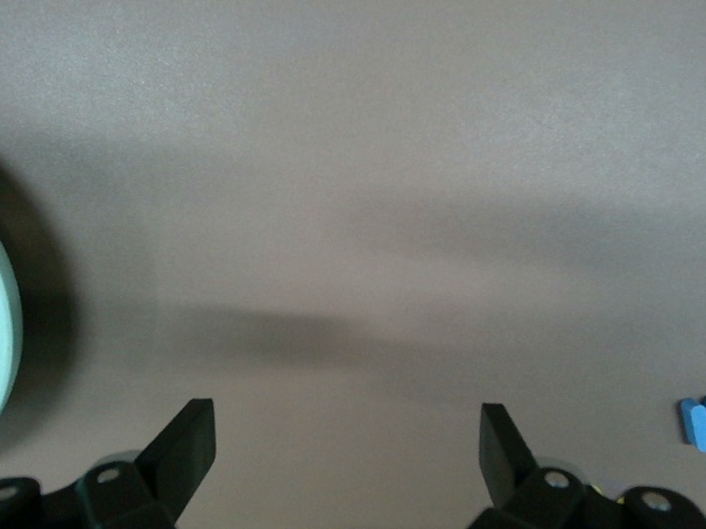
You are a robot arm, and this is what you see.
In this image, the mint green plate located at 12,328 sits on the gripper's left.
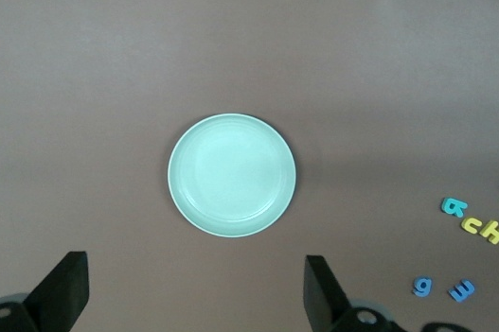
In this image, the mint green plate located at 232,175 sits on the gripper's right.
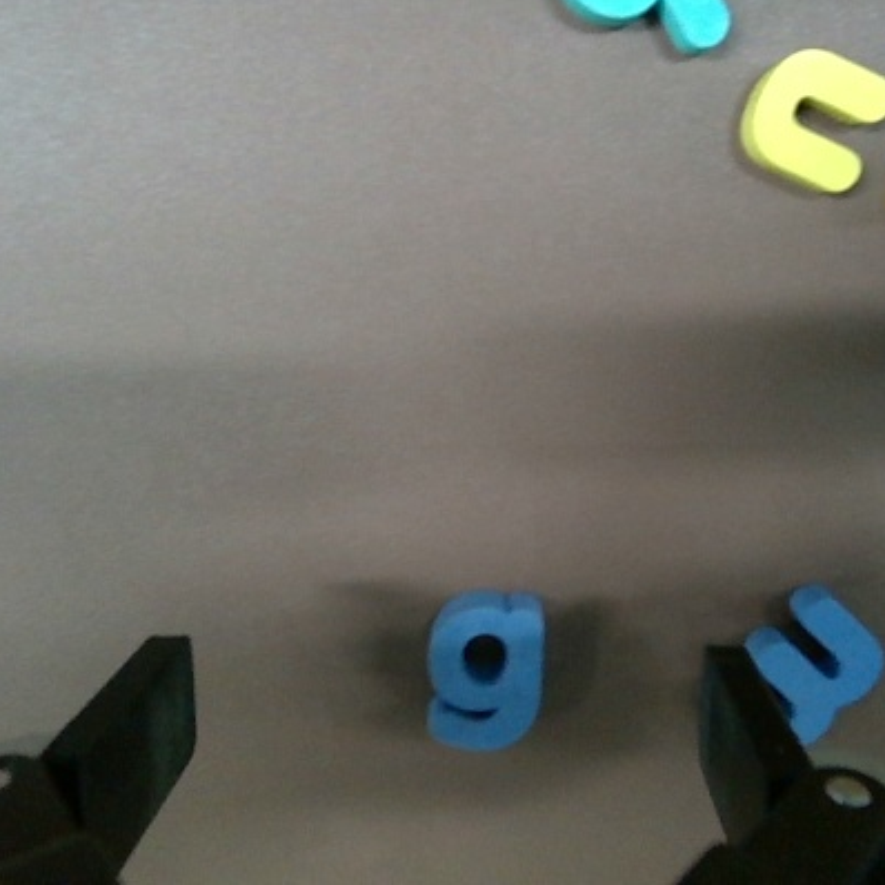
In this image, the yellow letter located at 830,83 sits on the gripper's right.
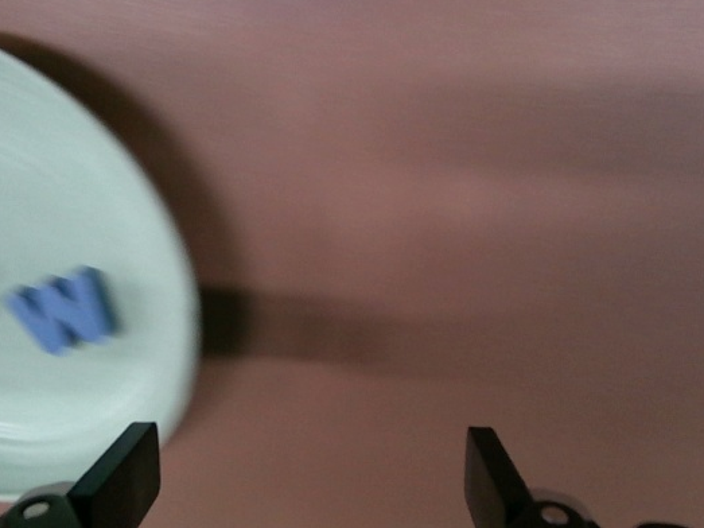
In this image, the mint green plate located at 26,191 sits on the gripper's left.
